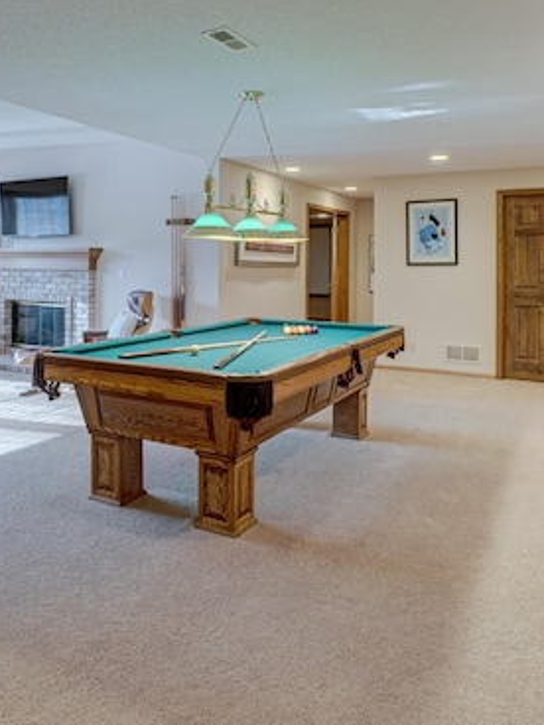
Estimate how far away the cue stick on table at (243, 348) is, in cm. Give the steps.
Edge pixels: (214, 369), (266, 332)
Actual span ≈ 33.9 cm
Span in pixels = √((266 − 214)² + (369 − 332)²) = 64 px
Focal length ≈ 600 px
Distance from the camera = focal length × actual span ÷ span in pixels = 600 × 33.9 ÷ 64 = 317.8 cm
